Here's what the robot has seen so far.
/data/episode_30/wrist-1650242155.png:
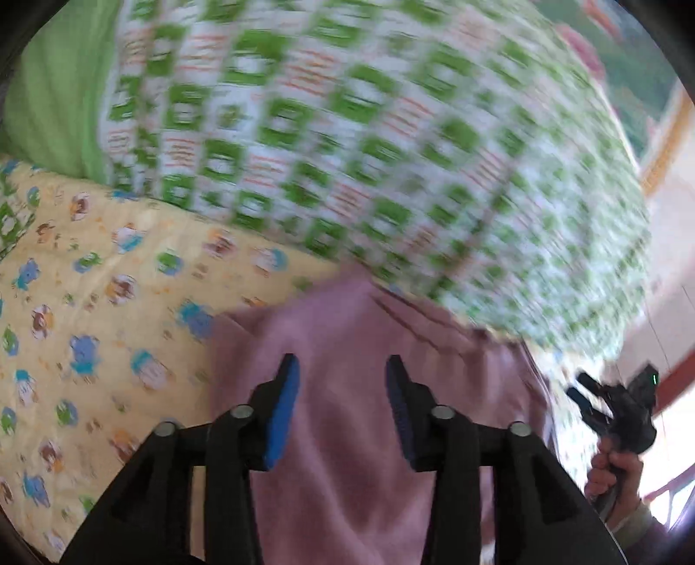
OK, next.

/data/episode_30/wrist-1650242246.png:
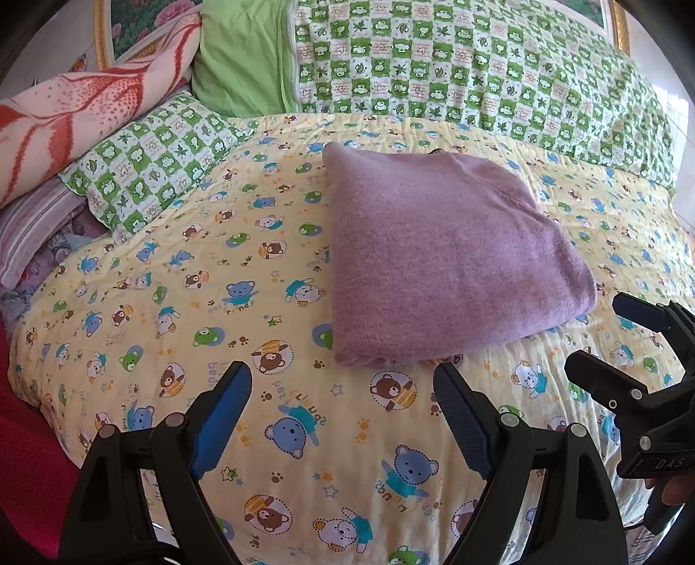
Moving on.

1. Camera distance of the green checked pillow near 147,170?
0.330 meters
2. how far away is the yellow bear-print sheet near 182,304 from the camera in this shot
0.230 meters
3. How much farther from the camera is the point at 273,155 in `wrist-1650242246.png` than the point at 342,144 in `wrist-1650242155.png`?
0.231 meters
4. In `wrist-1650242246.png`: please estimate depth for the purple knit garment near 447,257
0.183 meters
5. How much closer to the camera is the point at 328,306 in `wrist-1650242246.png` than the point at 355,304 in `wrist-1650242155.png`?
0.036 meters
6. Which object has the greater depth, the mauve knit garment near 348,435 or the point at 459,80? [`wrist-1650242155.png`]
The mauve knit garment near 348,435
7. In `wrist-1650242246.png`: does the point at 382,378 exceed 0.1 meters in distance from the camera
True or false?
True
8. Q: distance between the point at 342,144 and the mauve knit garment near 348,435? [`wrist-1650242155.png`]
0.230 meters
